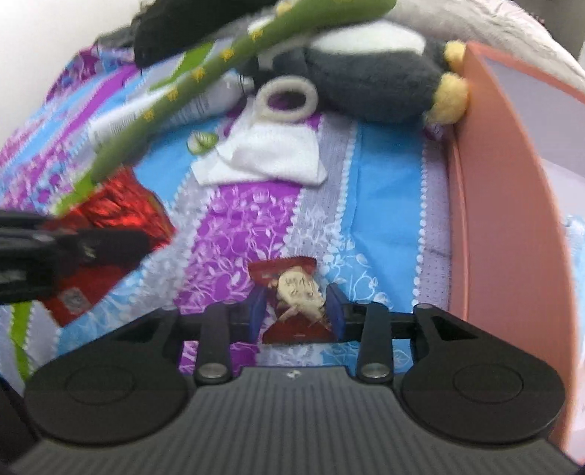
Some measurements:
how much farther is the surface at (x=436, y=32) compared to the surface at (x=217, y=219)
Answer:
The surface at (x=436, y=32) sits 125 millimetres further back.
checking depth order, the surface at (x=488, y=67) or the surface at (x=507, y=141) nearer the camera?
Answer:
The surface at (x=507, y=141) is closest.
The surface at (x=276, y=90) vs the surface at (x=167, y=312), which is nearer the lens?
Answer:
The surface at (x=167, y=312), by the look of it.
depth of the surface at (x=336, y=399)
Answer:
Somewhere near 49 millimetres.
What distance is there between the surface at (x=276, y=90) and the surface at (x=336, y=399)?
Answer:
About 285 millimetres apart.
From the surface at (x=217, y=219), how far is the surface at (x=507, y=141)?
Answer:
Around 226 millimetres, point to point.
